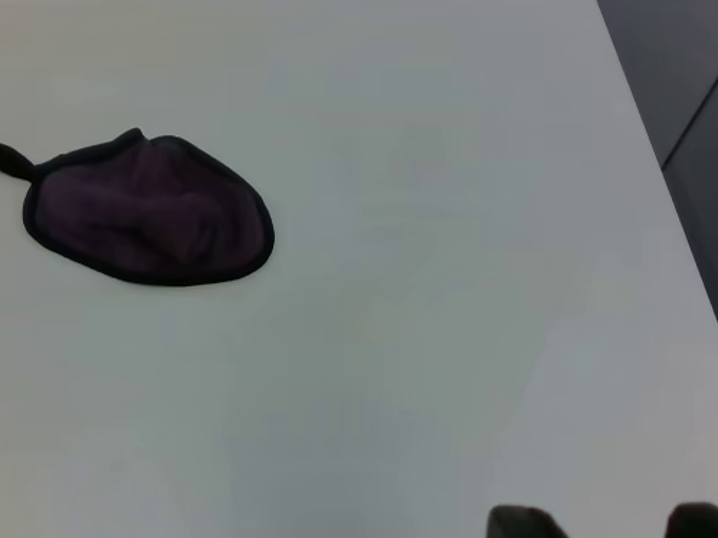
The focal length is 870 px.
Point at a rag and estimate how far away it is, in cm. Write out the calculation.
Position in the image: (148, 210)
Edge pixels: (23, 207), (265, 207)
Size in pixels = 265 - 23 = 242 px
Real size: about 16.1 cm
Depth = focal length * real size / size in pixels = 870 * 16.1 / 242 = 57.9 cm
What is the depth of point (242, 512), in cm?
48.6
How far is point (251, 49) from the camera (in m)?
0.684
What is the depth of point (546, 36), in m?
0.714
